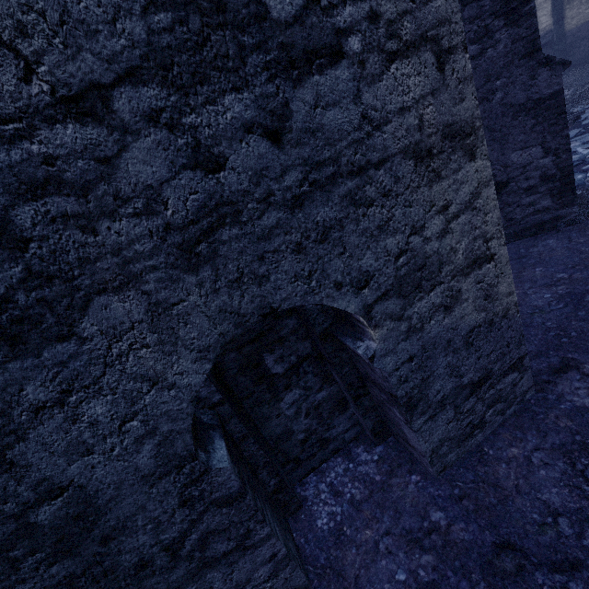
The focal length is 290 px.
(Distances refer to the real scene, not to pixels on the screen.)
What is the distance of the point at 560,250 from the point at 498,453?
3.32m

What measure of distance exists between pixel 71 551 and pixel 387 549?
1965 millimetres

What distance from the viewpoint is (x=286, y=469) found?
108 inches

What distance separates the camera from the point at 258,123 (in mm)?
1298

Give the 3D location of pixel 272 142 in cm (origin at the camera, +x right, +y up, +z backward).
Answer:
(-10, 69, -134)

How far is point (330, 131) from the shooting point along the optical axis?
1.42m

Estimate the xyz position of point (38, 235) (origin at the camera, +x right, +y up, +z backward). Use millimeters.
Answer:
(-964, 223, -1107)

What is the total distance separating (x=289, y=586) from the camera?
2.02 meters

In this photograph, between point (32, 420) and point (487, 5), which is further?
point (487, 5)

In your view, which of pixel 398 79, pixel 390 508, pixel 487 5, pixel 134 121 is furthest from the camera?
pixel 487 5

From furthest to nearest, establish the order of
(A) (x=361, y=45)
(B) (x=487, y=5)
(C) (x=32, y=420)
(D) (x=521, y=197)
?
(D) (x=521, y=197), (B) (x=487, y=5), (A) (x=361, y=45), (C) (x=32, y=420)

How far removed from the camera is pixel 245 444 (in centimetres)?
226

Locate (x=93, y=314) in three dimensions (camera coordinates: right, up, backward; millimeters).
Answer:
(-840, -83, -1230)

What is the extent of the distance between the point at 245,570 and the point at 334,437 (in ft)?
4.24

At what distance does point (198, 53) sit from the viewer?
1163mm

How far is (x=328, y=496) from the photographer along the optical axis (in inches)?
103

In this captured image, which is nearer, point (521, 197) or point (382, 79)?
point (382, 79)

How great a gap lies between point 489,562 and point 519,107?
5.04 metres

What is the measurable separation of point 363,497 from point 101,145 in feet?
9.70

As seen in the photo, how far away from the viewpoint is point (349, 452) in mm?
2887

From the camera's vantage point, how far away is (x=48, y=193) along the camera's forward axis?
109 centimetres

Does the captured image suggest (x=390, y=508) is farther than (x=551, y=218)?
No

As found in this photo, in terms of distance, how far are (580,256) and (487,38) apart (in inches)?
119
